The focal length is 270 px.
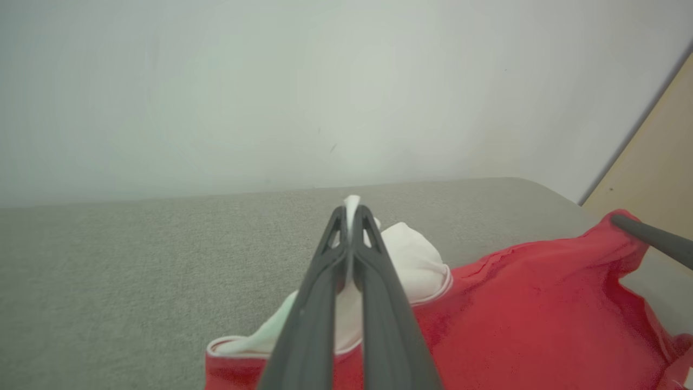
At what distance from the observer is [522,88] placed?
2.044 ft

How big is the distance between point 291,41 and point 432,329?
417mm

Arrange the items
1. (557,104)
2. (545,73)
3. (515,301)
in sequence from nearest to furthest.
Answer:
(515,301)
(545,73)
(557,104)

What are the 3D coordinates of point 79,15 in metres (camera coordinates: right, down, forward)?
(-0.310, -0.222, 0.280)

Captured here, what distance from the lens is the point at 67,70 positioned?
0.30 meters

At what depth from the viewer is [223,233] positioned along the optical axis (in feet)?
0.84

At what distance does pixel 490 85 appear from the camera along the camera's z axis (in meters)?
0.58

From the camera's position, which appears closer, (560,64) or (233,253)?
(233,253)

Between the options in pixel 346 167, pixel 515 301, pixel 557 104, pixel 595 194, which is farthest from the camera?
pixel 595 194

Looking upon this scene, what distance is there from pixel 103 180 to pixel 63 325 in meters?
0.31

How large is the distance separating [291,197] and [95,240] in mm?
200

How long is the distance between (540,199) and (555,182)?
1.881ft

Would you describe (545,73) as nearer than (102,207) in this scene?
No

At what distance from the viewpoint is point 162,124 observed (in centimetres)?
37.6

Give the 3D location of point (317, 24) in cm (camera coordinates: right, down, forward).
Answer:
(-4.3, -27.3, 38.7)

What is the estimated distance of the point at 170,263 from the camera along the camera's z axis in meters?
0.21

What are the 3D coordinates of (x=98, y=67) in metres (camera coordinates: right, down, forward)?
(-0.311, -0.175, 0.313)

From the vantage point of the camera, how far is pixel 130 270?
201 millimetres

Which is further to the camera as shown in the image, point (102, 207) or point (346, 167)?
point (346, 167)

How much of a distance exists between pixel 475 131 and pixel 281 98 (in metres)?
0.48

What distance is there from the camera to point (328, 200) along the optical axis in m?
0.36

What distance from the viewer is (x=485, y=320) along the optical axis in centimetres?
23.7
